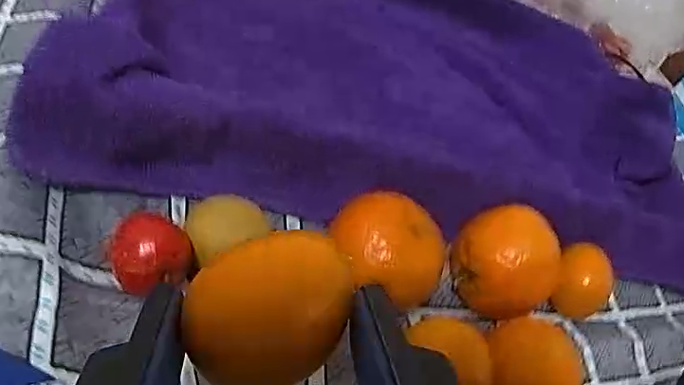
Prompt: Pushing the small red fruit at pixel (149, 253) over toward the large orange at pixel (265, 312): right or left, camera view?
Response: right

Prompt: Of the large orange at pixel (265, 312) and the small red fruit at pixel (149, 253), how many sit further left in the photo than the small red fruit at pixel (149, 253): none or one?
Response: none

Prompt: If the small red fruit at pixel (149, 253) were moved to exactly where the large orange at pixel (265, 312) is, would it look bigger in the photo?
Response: yes

